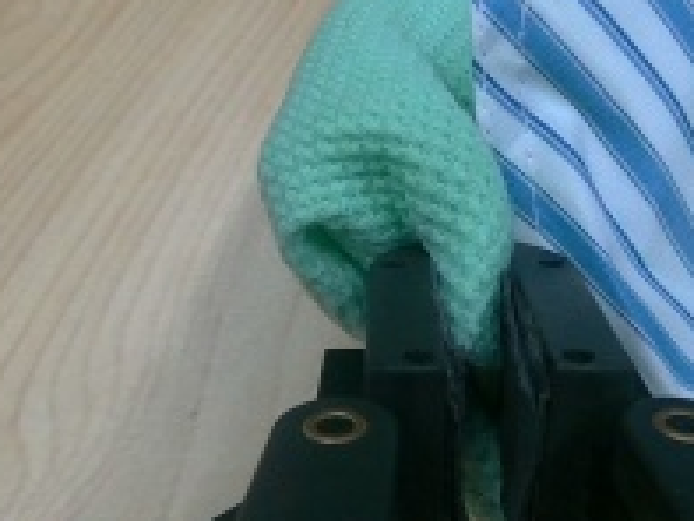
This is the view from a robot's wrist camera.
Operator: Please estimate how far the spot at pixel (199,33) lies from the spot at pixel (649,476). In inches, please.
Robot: Roughly 7.3 in.
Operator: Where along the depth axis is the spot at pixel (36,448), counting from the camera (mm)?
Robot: I'd say 168 mm.
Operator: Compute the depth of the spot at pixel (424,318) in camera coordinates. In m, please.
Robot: Looks like 0.087 m.
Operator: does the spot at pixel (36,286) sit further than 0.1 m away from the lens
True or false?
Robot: True
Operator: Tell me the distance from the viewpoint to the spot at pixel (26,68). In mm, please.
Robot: It's roughly 215 mm from the lens.
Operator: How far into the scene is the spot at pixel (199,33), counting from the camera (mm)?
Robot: About 216 mm.
